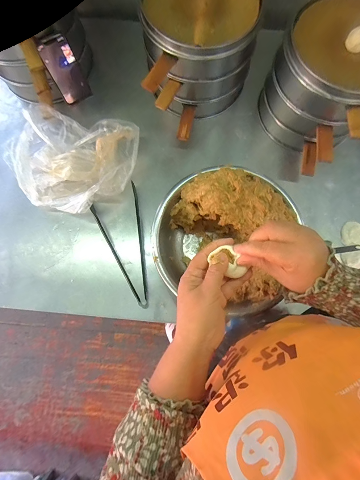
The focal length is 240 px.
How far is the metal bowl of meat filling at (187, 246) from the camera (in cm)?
48.9
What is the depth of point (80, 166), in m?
0.51
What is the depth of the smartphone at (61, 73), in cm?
56.4
